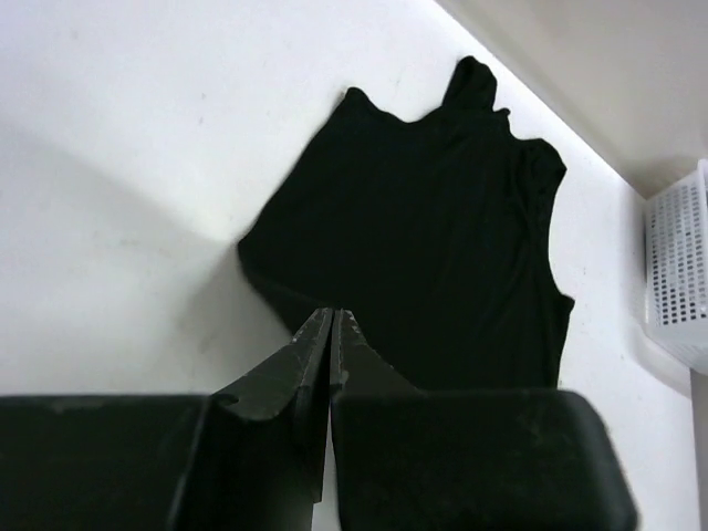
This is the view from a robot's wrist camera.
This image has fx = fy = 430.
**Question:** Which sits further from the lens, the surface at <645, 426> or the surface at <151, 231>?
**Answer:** The surface at <645, 426>.

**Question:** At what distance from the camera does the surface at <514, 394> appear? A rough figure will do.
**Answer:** 3 cm.

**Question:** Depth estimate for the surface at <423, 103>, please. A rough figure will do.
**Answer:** 52 cm.

